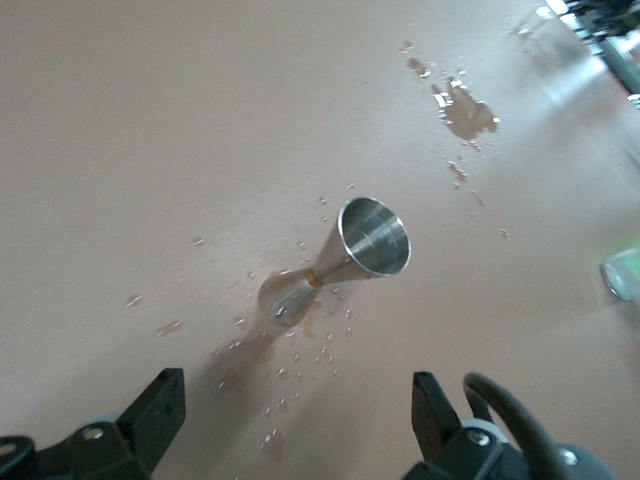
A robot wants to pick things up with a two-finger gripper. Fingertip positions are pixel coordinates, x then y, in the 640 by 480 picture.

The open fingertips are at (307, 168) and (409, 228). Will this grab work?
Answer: No

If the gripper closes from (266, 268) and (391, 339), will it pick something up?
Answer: No

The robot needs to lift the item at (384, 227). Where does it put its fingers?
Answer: [[314, 208], [383, 303]]

